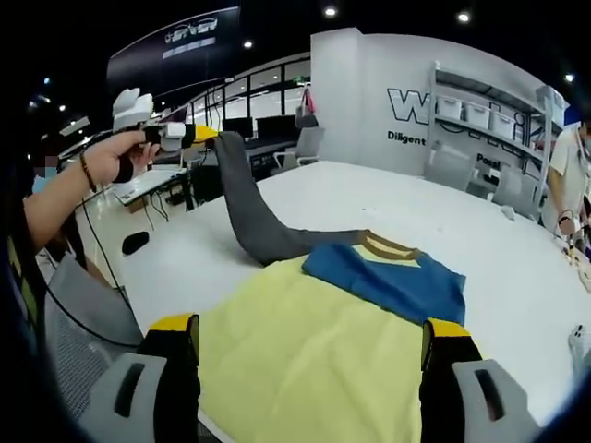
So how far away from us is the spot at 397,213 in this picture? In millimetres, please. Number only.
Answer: 527
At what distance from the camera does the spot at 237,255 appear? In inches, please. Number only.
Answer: 14.6
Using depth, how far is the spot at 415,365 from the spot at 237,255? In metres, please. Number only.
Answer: 0.357
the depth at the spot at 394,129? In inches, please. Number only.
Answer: 84.5
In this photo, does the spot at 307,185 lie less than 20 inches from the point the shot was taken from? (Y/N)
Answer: N
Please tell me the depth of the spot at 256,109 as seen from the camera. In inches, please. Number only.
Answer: 142.2
